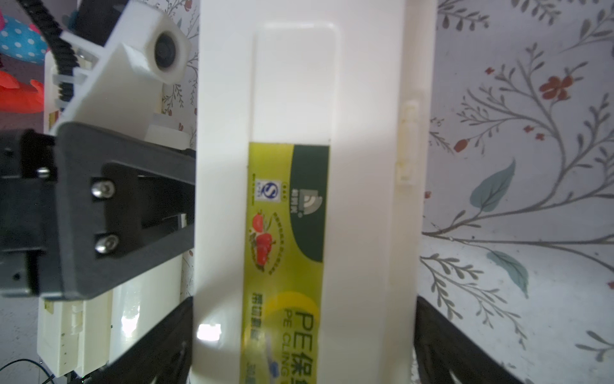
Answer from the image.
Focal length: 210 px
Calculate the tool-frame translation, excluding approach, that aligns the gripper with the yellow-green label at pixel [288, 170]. 0.6 cm to the left, then 5.7 cm up
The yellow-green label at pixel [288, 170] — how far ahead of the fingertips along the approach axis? 1.3 cm
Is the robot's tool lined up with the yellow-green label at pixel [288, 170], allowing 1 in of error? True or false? False
